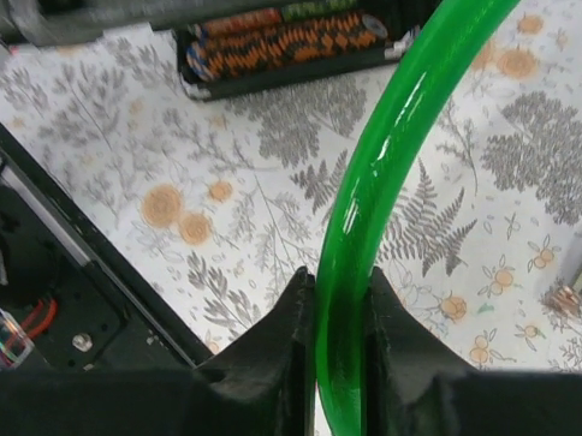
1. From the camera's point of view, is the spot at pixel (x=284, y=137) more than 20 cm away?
Yes
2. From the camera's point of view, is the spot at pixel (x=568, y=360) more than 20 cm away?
Yes
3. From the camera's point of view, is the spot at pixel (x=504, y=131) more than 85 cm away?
No
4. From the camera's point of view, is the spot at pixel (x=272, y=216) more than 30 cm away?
Yes
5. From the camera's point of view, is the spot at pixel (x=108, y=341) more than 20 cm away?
Yes
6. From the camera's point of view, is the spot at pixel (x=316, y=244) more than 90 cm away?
No
